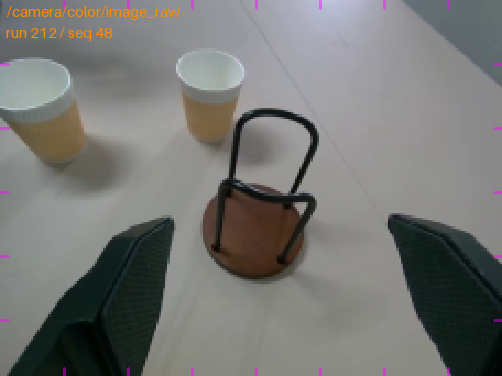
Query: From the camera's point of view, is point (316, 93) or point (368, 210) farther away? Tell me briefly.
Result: Point (316, 93) lies farther out.
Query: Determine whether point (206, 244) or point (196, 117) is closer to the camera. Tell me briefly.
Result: Point (206, 244) is the nearer one.
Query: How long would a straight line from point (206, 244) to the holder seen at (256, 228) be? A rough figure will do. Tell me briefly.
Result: Close to 0.05 meters.
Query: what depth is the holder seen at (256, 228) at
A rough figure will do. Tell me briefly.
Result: It's about 0.31 meters away.
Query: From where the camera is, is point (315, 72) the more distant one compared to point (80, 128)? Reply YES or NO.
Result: YES
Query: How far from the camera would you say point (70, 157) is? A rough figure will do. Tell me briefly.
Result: Somewhere near 0.33 meters.
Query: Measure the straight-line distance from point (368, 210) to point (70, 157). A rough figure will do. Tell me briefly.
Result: I'd say 0.33 meters.
